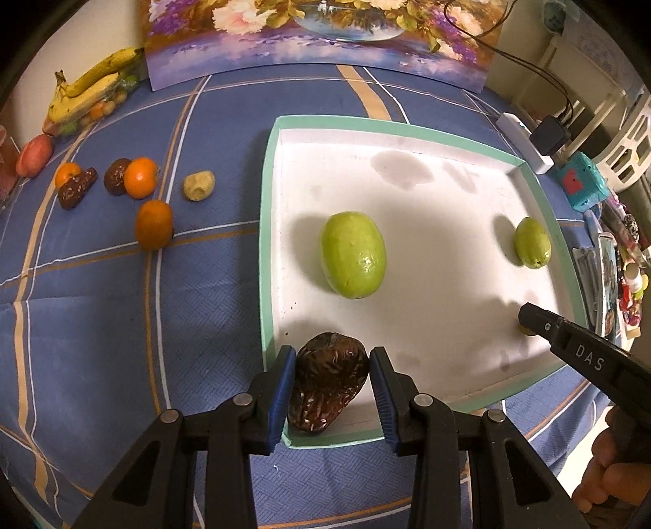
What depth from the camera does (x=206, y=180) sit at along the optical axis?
0.158 meters

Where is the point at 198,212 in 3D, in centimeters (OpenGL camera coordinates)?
(-9.9, 5.6, -16.6)

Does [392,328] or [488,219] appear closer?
[392,328]

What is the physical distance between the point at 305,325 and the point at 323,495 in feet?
0.368

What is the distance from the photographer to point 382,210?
0.182 metres

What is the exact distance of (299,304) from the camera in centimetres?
15.2

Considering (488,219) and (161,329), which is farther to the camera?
(488,219)

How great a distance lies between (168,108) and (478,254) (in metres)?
0.380

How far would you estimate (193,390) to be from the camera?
0.128 metres

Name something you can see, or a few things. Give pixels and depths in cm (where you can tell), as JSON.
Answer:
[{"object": "red fruit", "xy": [35, 155]}, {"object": "wrinkled brown fruit", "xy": [328, 385], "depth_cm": 11.3}, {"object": "blue cloth", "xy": [122, 326], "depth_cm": 13.2}]

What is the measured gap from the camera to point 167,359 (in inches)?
5.17

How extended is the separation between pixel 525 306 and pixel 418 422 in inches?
6.04

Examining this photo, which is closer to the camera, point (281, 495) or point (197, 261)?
point (281, 495)

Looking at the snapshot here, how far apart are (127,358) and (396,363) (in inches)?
7.21

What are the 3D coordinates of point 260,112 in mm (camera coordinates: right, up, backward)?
(-71, 180, -206)

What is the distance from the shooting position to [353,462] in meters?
0.126

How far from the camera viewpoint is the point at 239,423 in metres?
0.066

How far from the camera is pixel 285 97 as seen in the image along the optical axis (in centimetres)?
21.8
